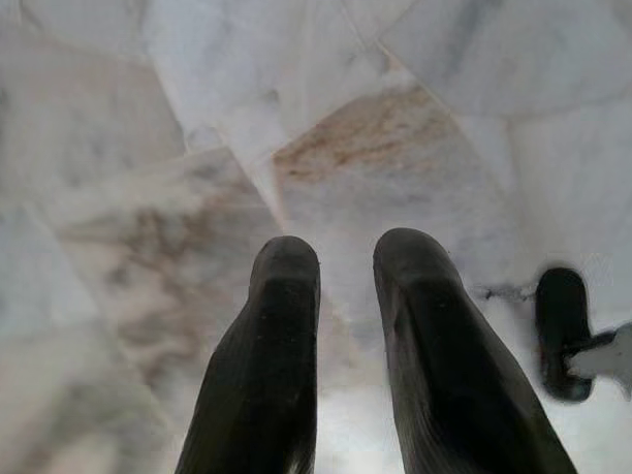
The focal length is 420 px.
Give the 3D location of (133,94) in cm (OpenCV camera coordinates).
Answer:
(-29.4, -23.0, 67.4)

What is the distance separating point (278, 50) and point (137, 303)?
456mm

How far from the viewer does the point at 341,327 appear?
62.8 cm

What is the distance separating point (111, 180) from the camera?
0.667 metres

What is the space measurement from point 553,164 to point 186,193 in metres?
0.562

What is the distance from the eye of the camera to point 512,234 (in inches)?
24.29

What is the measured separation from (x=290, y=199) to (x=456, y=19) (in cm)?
38.3

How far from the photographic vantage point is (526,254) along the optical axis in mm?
614

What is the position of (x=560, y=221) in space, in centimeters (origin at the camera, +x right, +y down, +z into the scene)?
(36.4, -2.3, 61.5)

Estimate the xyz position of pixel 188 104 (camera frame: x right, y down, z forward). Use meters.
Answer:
(-0.203, -0.211, 0.665)

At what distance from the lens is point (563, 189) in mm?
617

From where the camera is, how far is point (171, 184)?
25.91 inches

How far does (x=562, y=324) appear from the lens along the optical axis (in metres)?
0.576

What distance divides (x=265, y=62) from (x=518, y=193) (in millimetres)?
440

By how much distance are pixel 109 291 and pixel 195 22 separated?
453mm

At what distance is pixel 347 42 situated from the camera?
2.140ft

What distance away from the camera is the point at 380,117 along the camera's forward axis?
642 mm

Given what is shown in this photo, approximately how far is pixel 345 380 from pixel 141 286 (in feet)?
1.133
